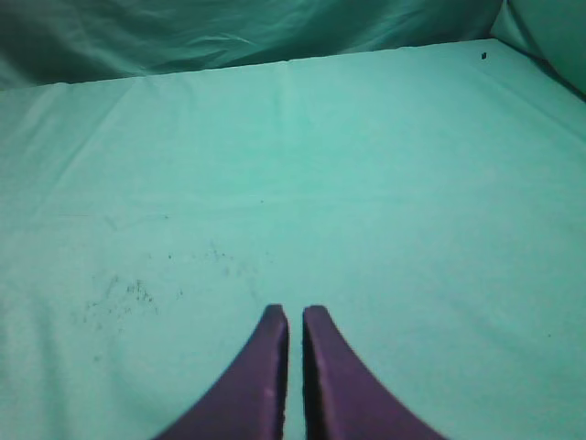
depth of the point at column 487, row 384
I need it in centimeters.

24 centimeters

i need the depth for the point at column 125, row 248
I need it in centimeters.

37 centimeters

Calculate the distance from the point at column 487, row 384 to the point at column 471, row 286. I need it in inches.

3 inches

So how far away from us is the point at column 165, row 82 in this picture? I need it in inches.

26 inches

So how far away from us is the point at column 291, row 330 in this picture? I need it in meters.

0.28 meters

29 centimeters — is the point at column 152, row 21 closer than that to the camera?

no

